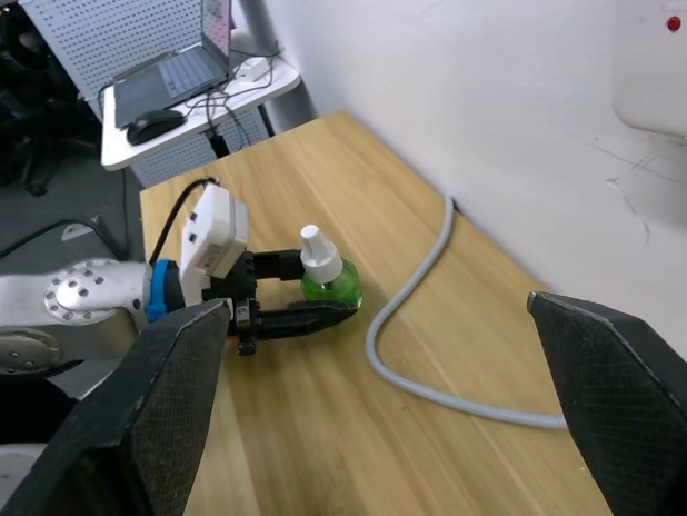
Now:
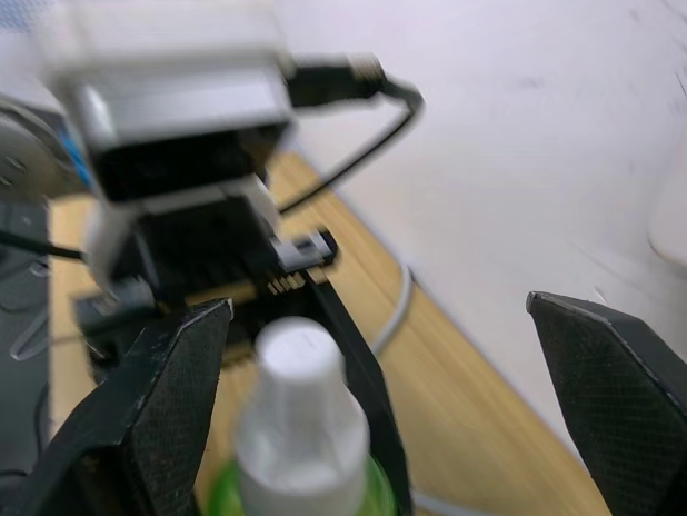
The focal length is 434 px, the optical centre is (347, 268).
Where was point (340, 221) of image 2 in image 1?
[386, 166]
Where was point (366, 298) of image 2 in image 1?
[410, 233]
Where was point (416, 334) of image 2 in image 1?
[459, 260]
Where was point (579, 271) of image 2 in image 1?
[592, 165]
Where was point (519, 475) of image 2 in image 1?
hidden
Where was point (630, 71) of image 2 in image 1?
out of view
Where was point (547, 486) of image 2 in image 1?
hidden
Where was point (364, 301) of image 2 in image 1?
[408, 236]
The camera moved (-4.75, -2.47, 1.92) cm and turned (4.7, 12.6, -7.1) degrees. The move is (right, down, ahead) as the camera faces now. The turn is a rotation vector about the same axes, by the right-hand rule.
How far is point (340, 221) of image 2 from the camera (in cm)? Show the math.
Same point in image 1: (386, 166)
Lens distortion: small
With the camera's turn undone = (386, 166) rotated by (-4.7, -12.6, 7.1) degrees = (300, 202)
Parallax in x = 300 - 340 = -40 px
Pixels from centre = 300 - 347 = -47 px
Depth = (focal length * move right - pixels from centre * move ahead) / parallax = (434 * (-4.75) - (-47) * 1.92) / (-40) = (-2061.5 - (-90.24)) / (-40) = -1971.26 / (-40) = 49.3 cm
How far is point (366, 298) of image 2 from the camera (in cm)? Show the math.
Same point in image 1: (410, 233)
Lens distortion: small
With the camera's turn undone = (410, 233) rotated by (-4.7, -12.6, 7.1) degrees = (316, 271)
Parallax in x = 316 - 366 = -50 px
Pixels from centre = 316 - 347 = -31 px
Depth = (focal length * move right - pixels from centre * move ahead) / parallax = (434 * (-4.75) - (-31) * 1.92) / (-50) = (-2061.5 - (-59.52)) / (-50) = -2001.98 / (-50) = 40.0 cm
